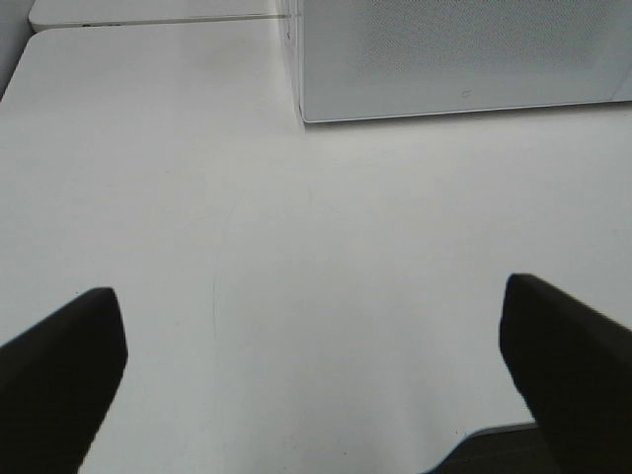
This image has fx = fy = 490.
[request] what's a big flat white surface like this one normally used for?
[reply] putting things on or working at
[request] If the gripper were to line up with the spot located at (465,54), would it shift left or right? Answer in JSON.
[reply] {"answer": "right"}
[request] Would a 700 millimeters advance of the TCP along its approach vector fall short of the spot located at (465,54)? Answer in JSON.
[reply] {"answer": false}
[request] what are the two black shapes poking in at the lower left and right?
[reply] gripper fingers
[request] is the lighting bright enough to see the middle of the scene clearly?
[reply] yes, bright and even
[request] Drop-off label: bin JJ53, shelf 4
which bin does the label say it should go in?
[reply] JJ53
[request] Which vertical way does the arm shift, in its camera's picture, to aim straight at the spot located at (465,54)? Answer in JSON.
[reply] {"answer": "up"}
